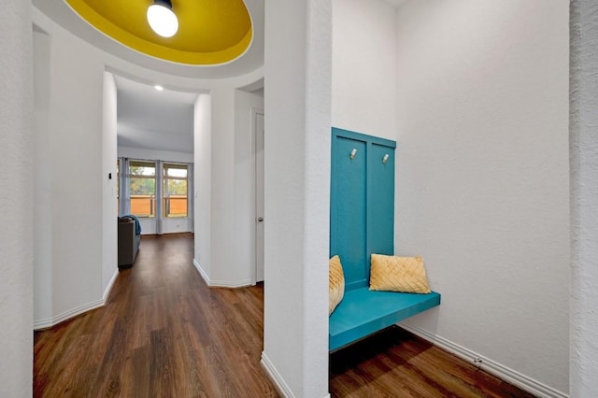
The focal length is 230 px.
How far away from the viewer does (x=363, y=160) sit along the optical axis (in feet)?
6.55

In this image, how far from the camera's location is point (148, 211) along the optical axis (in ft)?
25.0

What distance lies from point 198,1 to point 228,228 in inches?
94.4

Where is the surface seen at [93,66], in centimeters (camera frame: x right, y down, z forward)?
(-214, -138, 242)

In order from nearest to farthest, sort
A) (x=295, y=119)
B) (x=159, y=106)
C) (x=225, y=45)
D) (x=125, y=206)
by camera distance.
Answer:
(x=295, y=119)
(x=225, y=45)
(x=159, y=106)
(x=125, y=206)

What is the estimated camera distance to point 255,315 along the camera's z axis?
2350 millimetres

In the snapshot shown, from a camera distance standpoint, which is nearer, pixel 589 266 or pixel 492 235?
pixel 589 266

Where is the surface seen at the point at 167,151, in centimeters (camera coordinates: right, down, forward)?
(-438, -157, 773)

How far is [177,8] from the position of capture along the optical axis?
85.8 inches

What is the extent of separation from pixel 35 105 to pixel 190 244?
15.2 ft

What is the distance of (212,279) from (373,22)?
11.2 ft

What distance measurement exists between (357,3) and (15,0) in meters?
2.20

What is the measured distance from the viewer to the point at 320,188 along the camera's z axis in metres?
1.22

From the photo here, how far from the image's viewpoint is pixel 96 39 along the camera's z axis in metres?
2.32

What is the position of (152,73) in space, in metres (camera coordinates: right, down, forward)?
(-1.80, -1.54, 2.85)

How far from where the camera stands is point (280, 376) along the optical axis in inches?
55.6

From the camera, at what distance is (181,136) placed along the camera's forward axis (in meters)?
6.02

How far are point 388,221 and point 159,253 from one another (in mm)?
4881

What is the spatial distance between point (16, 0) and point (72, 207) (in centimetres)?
219

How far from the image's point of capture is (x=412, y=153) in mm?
2094

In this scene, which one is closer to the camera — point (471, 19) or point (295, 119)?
point (295, 119)

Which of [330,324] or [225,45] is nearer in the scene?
[330,324]

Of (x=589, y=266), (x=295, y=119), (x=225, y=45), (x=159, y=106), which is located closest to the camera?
(x=589, y=266)
